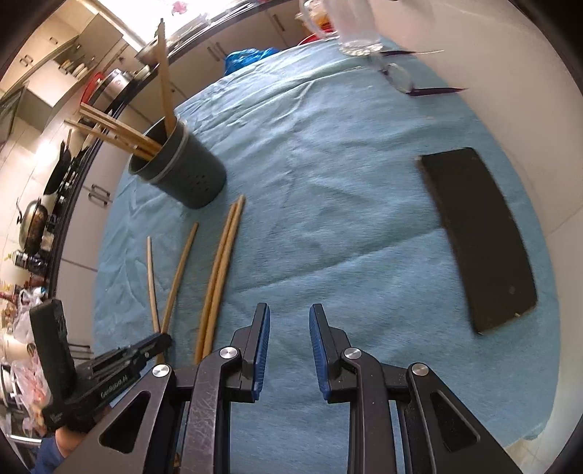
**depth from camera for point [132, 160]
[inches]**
Roughly 7.9 in from the viewpoint.

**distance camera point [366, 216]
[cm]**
Maybe 18.1 cm.

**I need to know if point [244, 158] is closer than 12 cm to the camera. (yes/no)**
No.

